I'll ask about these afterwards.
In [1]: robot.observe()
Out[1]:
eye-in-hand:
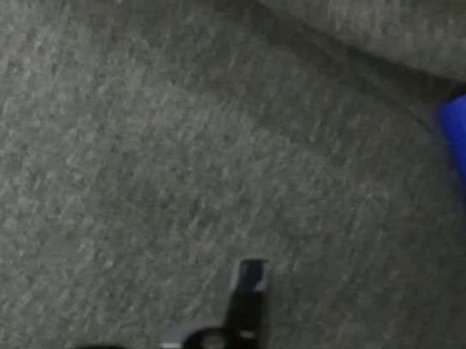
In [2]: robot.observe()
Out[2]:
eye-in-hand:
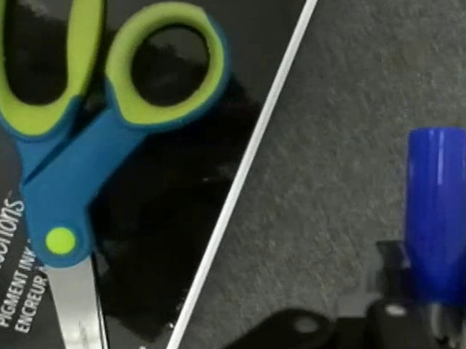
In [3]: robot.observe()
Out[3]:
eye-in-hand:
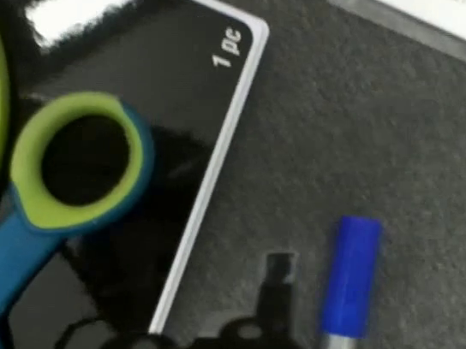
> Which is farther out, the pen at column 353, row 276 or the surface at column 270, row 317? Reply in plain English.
Seen from the camera, of the pen at column 353, row 276 and the surface at column 270, row 317 the further one is the pen at column 353, row 276.
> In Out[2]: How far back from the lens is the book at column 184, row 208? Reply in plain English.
The book at column 184, row 208 lies at roughly 9.8 inches from the camera.
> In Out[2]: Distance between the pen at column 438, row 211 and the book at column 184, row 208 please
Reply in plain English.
The Euclidean distance from the pen at column 438, row 211 to the book at column 184, row 208 measures 4.6 inches.
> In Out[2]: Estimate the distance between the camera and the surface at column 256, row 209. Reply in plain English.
The surface at column 256, row 209 appears at a camera distance of 10.5 inches.
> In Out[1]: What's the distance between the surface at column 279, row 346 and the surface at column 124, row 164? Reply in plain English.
Between the surface at column 279, row 346 and the surface at column 124, row 164, the distance is 2.8 inches.
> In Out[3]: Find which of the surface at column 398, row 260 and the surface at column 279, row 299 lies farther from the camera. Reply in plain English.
Of the surface at column 398, row 260 and the surface at column 279, row 299, the more distant from the viewpoint is the surface at column 398, row 260.
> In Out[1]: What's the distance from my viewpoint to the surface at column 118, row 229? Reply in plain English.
The camera is separated from the surface at column 118, row 229 by 7.6 inches.
